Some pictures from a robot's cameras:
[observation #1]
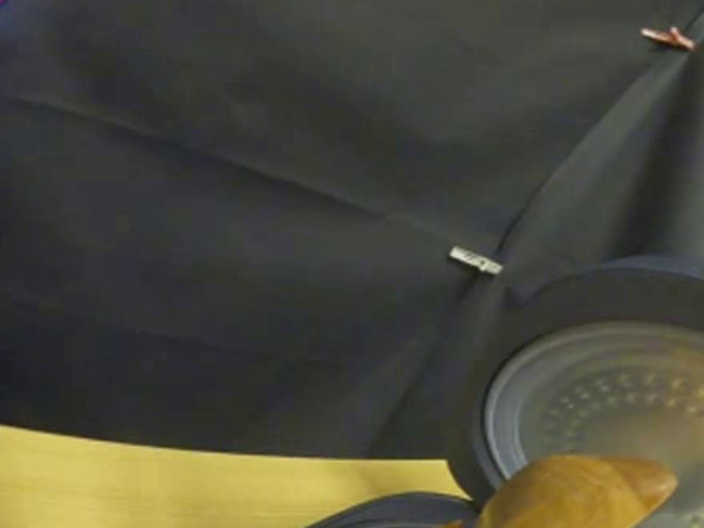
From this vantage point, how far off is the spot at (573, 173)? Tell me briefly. Somewhere near 0.791m.
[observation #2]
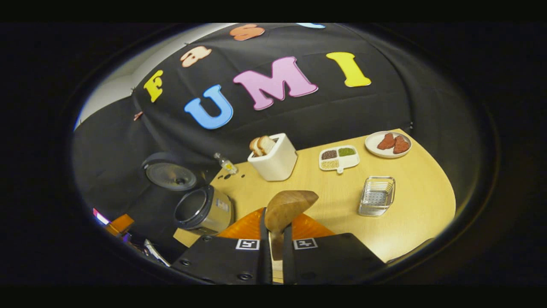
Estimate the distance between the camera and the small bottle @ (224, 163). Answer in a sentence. The depth is 0.702m.
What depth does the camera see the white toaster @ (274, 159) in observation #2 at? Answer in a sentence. I'd say 0.471m.
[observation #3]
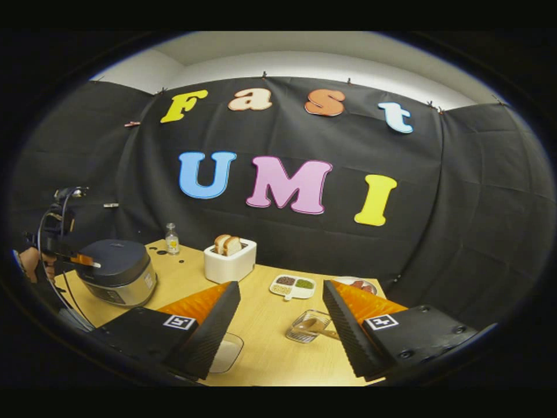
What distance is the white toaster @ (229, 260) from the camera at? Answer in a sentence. It's roughly 0.532m from the lens.
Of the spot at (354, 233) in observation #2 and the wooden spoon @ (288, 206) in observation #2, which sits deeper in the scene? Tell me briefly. The spot at (354, 233) in observation #2, by depth.
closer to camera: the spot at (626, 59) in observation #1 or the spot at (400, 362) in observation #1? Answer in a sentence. The spot at (626, 59) in observation #1 is nearer.
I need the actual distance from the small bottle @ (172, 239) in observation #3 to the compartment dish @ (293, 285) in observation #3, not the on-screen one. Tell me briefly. Straight line: 0.586m.
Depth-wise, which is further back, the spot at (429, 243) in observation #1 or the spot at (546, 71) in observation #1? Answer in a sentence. The spot at (429, 243) in observation #1 is the more distant one.
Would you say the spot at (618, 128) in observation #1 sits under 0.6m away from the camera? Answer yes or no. No.
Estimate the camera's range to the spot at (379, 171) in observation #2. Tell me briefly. Looks like 0.321m.
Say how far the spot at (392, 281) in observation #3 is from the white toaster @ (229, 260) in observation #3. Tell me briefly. Roughly 0.868m.
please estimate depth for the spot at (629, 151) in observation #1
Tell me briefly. Looks like 0.727m.
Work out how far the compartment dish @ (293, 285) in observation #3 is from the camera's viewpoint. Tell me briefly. Maybe 0.613m.
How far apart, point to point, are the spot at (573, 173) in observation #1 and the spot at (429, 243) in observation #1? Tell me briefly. About 0.299m.
